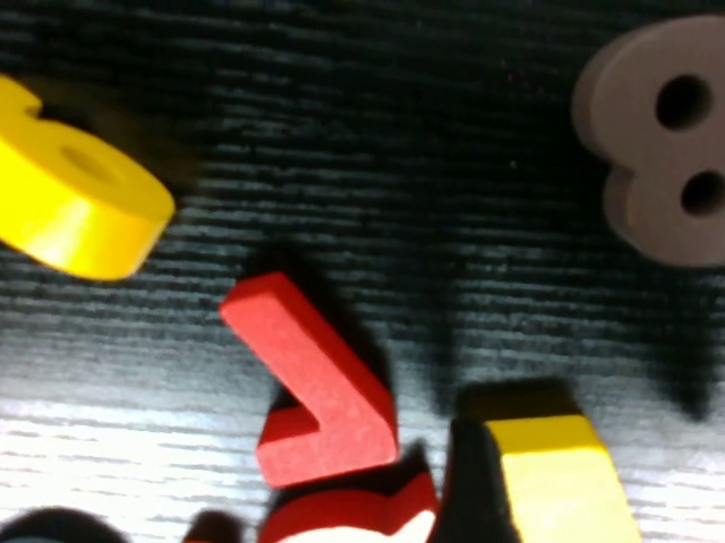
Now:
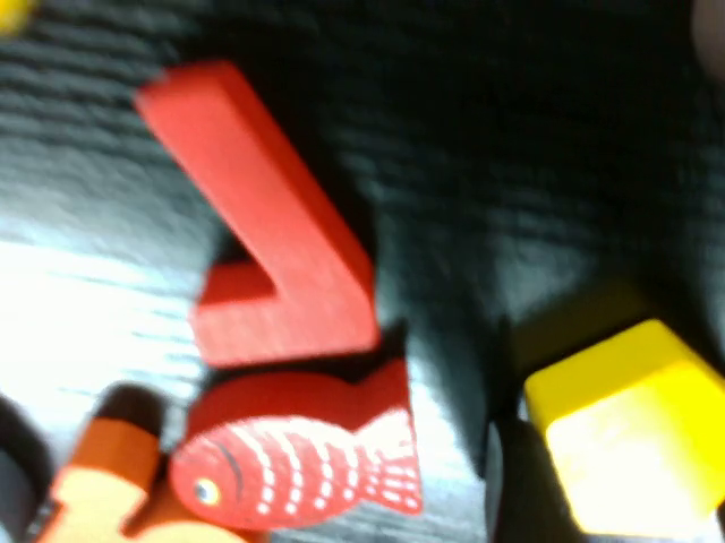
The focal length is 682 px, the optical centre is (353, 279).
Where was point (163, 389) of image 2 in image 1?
[238, 512]
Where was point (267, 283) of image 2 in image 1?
[312, 420]
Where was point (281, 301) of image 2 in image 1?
[323, 433]
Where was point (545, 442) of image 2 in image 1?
moved
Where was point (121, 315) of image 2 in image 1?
[205, 454]
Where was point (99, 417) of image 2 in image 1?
[189, 539]
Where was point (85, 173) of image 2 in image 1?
[179, 353]
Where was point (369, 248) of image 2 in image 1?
[387, 385]
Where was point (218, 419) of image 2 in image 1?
[283, 534]
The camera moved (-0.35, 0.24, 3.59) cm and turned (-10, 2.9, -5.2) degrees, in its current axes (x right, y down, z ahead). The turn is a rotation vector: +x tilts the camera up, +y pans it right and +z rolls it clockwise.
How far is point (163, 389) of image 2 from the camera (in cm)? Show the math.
Same point in image 1: (238, 512)
Lens distortion: small
Without the rotation = (238, 512) rotated by (10, -2.9, 5.2) degrees = (193, 375)
Parallax in x = 193 - 163 = 30 px
Pixels from centre = 193 - 353 = -160 px
Depth = (focal length * move right - pixels from centre * move ahead) / parallax = (682 * (-0.35) - (-160) * 3.59) / 30 = (-238.7 - (-574.4)) / 30 = 335.7 / 30 = 11.2 cm
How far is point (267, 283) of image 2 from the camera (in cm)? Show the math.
Same point in image 1: (312, 420)
Lens distortion: small
Without the rotation = (312, 420) rotated by (10, -2.9, 5.2) degrees = (271, 294)
Parallax in y = 294 - 283 = 11 px
Pixels from centre = 294 - 279 = 15 px
Depth = (focal length * move down - pixels from centre * move ahead) / parallax = (682 * 0.24 - 15 * 3.59) / 11 = (163.68 - 53.85) / 11 = 109.83 / 11 = 10.0 cm
